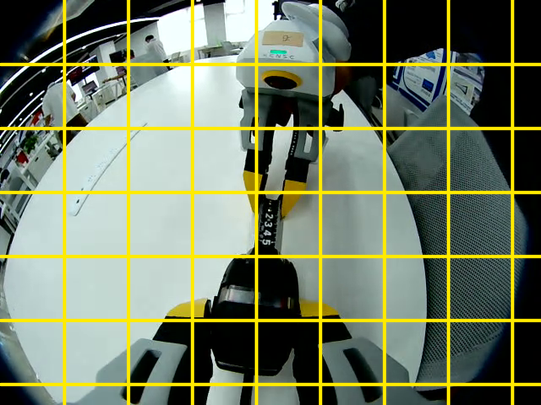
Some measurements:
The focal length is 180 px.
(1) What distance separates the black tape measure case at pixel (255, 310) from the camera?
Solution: 7.6 centimeters
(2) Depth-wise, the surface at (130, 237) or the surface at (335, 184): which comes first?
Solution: the surface at (130, 237)
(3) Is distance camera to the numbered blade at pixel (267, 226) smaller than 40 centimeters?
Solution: yep
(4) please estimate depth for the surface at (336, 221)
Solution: 19.8 centimeters
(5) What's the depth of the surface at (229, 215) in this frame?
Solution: 20.3 centimeters
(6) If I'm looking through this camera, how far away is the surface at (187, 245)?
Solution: 18.2 centimeters
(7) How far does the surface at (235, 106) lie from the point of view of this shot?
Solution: 36.8 centimeters
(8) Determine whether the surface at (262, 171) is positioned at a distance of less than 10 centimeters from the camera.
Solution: nope
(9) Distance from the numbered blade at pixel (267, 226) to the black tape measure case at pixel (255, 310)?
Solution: 11.8 centimeters
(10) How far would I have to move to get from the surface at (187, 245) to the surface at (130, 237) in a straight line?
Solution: 8.7 centimeters
